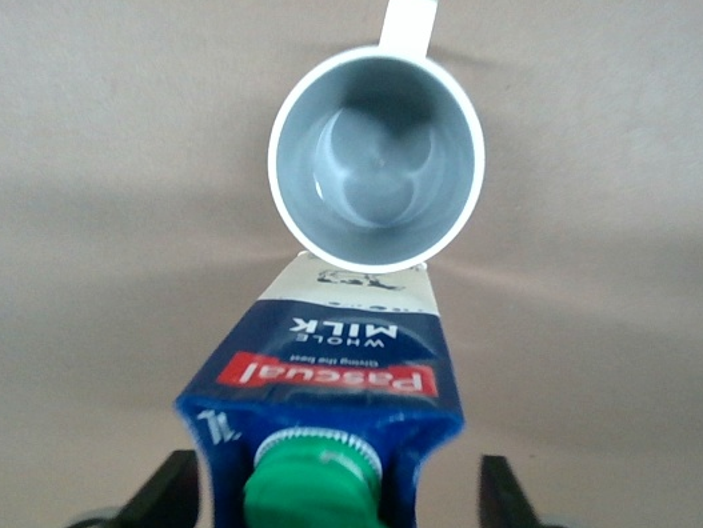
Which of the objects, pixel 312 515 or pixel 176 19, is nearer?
pixel 312 515

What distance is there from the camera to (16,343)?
1.056 feet

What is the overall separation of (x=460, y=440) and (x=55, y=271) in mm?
262

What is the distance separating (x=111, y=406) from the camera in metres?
0.33

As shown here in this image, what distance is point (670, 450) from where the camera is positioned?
29.7 cm

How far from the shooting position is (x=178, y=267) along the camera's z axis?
0.994 ft

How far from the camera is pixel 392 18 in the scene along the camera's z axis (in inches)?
10.45

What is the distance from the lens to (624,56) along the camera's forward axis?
26.0 cm

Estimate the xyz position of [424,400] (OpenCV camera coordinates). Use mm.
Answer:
(17, 31, 117)

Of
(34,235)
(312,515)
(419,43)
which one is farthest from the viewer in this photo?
(34,235)

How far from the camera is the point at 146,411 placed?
32.3cm

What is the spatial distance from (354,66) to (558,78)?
0.412ft

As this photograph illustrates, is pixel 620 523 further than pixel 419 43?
Yes

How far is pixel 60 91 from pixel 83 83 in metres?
0.01

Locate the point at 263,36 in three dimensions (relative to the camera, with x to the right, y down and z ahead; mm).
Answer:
(-45, -117, 275)

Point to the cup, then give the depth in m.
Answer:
[378,172], 0.276 m

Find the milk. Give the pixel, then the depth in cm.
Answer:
(342,380), 12.5 cm

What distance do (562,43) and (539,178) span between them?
67 mm

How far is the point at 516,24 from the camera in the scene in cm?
26.2
